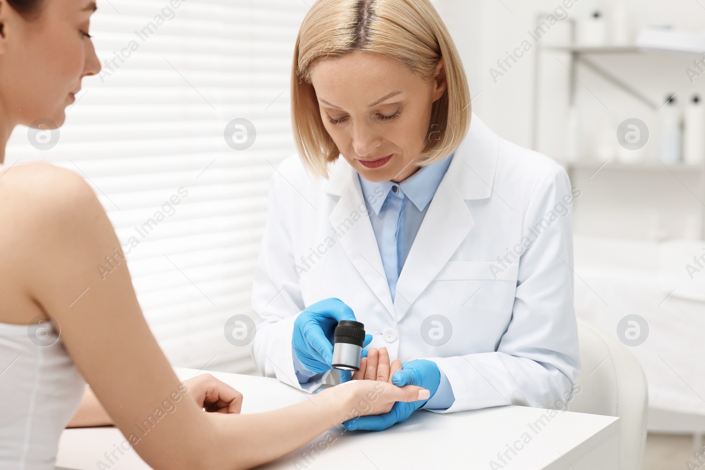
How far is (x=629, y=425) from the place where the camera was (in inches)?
49.0

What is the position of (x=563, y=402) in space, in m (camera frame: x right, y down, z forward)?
(0.37, 0.30, 1.22)

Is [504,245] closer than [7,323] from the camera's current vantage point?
No

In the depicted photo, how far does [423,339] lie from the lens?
49.5 inches

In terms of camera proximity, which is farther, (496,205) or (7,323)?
(496,205)

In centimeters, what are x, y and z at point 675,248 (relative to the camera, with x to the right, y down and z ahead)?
(127, 5, 272)

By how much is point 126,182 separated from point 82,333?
1424 millimetres

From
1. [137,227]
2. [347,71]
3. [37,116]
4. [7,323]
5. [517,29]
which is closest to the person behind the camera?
[7,323]

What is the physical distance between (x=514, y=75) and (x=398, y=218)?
8.07ft

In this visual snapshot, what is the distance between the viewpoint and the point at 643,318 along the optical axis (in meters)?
2.30

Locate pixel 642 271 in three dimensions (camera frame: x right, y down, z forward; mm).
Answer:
(1139, 144, 2708)

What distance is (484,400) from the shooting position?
3.45 feet

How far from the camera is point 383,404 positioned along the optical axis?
0.94 metres

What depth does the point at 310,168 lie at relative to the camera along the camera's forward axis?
1.41 metres

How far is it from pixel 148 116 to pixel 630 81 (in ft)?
7.42

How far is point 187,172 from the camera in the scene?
7.15ft

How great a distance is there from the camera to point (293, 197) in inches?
57.7

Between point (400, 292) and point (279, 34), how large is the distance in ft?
4.94

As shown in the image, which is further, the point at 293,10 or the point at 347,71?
the point at 293,10

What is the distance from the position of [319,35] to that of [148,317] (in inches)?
47.6

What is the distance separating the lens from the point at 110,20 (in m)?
1.94

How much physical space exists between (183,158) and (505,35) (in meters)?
2.10

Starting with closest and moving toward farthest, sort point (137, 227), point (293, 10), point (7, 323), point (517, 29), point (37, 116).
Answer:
point (7, 323) → point (37, 116) → point (137, 227) → point (293, 10) → point (517, 29)
